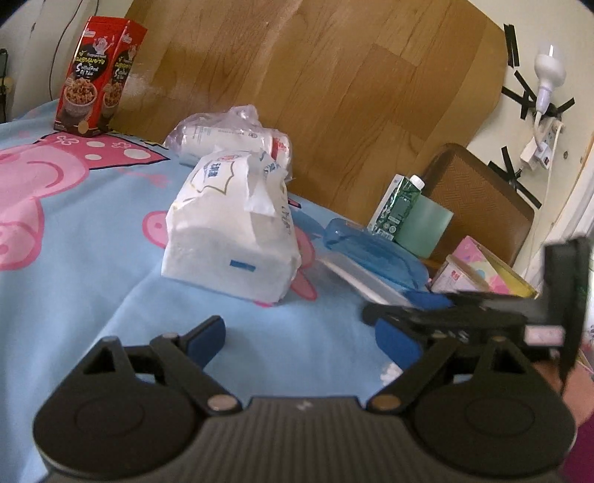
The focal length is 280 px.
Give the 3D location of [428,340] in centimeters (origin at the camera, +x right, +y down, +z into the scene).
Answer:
(5.1, 3.4, 10.1)

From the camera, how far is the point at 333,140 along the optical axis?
18.66 inches

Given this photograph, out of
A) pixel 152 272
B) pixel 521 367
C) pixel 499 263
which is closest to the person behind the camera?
pixel 521 367

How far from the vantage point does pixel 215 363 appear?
0.446ft

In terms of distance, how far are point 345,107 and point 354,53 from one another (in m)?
0.11

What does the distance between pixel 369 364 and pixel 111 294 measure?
7.07 inches

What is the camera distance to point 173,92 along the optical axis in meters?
0.41

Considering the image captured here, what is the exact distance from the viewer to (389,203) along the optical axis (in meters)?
0.47

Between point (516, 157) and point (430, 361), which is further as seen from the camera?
point (516, 157)

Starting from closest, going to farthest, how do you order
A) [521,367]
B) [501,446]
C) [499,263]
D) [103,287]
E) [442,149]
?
1. [501,446]
2. [521,367]
3. [103,287]
4. [442,149]
5. [499,263]

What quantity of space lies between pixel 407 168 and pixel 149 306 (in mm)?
509

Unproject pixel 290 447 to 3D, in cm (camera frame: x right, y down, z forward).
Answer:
(-0.3, 3.7, 4.4)

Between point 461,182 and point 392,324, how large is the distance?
490mm

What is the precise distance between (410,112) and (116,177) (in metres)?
0.48

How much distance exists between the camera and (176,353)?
80mm

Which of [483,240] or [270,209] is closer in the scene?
[270,209]

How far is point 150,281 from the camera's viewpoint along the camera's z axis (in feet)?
0.52

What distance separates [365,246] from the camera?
0.34m

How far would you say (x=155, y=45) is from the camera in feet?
1.16

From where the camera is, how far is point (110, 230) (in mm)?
174

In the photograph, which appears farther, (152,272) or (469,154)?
(469,154)

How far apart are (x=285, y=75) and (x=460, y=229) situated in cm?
47.1

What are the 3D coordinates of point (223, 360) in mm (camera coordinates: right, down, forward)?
(-44, 57, 140)
